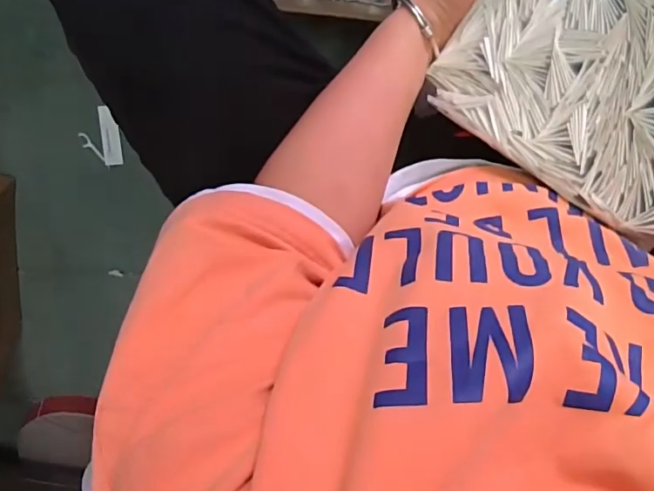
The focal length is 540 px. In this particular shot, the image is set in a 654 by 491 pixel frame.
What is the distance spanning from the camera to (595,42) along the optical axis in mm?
307

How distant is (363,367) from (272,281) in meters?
0.075

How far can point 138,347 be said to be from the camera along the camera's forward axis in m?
0.236

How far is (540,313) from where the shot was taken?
0.210 metres

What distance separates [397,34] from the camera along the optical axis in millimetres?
346

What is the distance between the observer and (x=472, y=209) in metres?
0.341

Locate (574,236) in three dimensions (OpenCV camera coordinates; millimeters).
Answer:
(151, -3, 305)

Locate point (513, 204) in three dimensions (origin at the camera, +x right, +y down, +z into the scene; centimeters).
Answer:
(12.1, -2.6, 33.5)

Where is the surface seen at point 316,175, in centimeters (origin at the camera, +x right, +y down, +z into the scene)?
(-0.6, -4.2, 33.0)

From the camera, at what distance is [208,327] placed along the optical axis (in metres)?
0.238

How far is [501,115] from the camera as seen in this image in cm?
35.1

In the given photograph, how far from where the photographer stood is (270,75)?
32.0 centimetres

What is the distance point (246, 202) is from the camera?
12.21 inches
